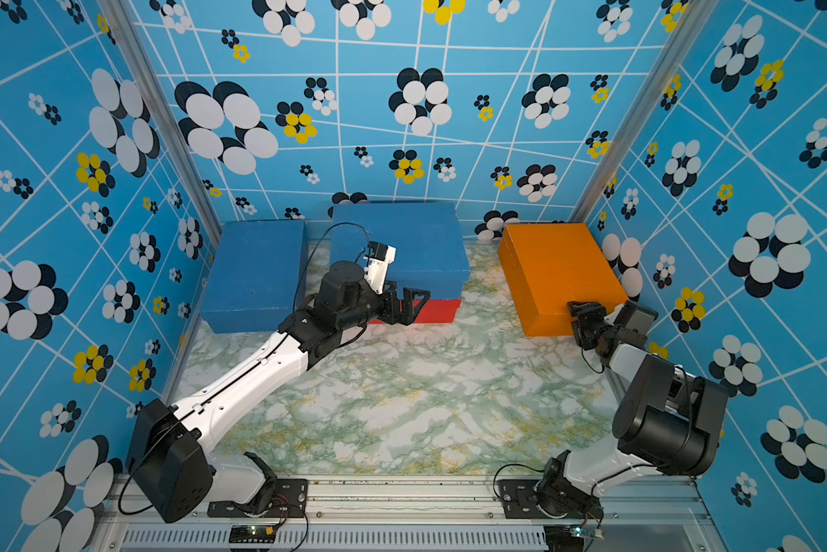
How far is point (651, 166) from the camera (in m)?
0.890
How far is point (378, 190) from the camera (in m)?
1.121
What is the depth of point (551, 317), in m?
0.916
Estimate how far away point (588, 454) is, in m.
0.598
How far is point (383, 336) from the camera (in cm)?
100.7
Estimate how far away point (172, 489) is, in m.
0.400
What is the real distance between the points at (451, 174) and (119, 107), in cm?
84.3
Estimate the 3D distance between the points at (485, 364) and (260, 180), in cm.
83.6
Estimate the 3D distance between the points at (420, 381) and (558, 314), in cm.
38.8
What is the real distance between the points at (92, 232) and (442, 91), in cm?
83.4
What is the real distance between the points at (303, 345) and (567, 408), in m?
0.713
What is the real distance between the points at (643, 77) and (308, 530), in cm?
125.1
